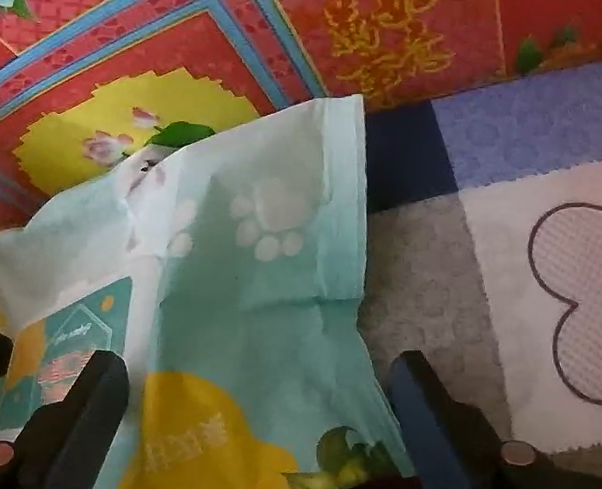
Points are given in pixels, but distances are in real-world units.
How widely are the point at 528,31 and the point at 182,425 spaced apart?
5.97 inches

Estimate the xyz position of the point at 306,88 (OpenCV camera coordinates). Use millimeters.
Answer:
(2, -52, 155)

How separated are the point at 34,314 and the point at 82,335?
44mm

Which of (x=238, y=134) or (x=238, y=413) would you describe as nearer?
(x=238, y=413)

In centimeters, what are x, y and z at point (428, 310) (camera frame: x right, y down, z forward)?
(3.6, 1.8, 13.0)

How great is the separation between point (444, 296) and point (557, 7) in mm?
97

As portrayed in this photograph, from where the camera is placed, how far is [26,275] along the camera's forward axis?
169 millimetres

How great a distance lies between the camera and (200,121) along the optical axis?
0.167m

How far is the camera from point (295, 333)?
11.4 cm

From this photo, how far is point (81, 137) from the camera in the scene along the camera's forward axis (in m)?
0.169

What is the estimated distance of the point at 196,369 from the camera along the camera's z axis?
0.109 meters

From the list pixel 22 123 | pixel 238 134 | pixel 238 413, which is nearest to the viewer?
pixel 238 413

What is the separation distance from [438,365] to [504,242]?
0.129 ft

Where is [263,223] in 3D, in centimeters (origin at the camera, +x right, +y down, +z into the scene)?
(-0.9, -0.5, 12.2)

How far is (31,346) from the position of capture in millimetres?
153

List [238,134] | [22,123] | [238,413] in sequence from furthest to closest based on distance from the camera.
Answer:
[22,123] > [238,134] > [238,413]

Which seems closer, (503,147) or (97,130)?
(503,147)

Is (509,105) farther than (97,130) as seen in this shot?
No

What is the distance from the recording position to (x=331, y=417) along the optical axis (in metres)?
0.104

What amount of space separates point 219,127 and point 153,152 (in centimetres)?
2.6

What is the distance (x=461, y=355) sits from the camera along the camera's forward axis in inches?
4.79

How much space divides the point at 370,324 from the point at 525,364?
0.045m

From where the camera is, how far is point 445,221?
13.8 centimetres
